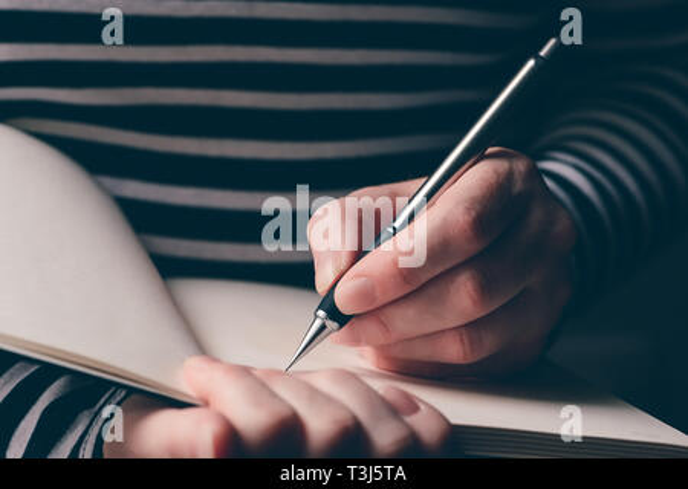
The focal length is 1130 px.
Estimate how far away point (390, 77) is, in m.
0.511
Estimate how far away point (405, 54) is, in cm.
51.1
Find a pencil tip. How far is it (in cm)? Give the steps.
Location: (309, 340)
Opposite edges: (285, 372), (324, 321)
Apparent size = √((324 - 285)² + (372 - 321)²) = 64 px
Actual size ≈ 2.1 cm
Depth = focal length · actual size / apparent size = 1130 · 2.1 / 64 = 37.1 cm
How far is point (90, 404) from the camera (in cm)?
34.1
